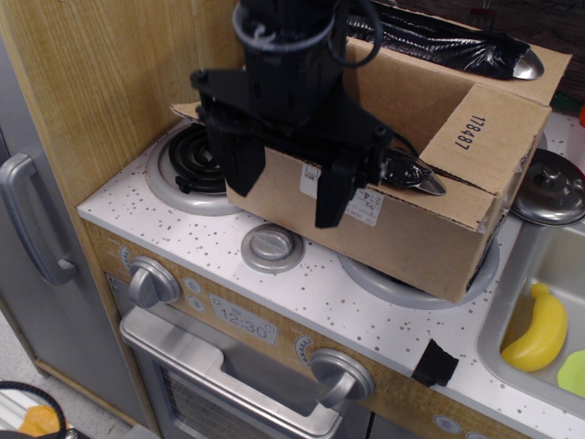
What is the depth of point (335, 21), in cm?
23.2
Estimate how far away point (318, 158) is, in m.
0.264
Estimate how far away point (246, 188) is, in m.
0.307
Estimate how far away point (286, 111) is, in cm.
24.0
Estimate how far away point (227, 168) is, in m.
0.290
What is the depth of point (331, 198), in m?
0.267
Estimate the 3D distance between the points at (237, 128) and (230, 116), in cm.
0.6
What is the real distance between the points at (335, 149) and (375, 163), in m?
0.021
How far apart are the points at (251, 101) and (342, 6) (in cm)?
6.1
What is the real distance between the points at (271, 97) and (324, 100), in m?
0.028
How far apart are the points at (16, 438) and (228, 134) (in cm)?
17.4
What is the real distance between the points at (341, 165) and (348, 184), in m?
0.010
